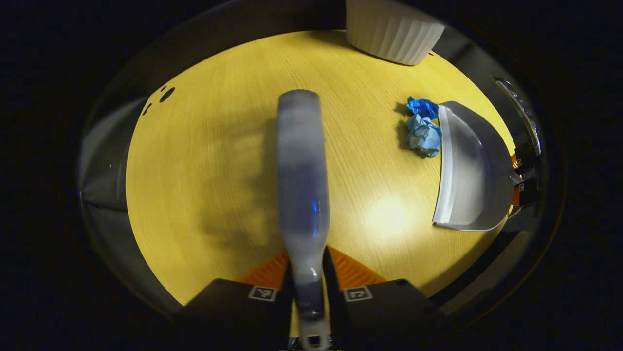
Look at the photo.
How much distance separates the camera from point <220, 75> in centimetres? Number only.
19.0

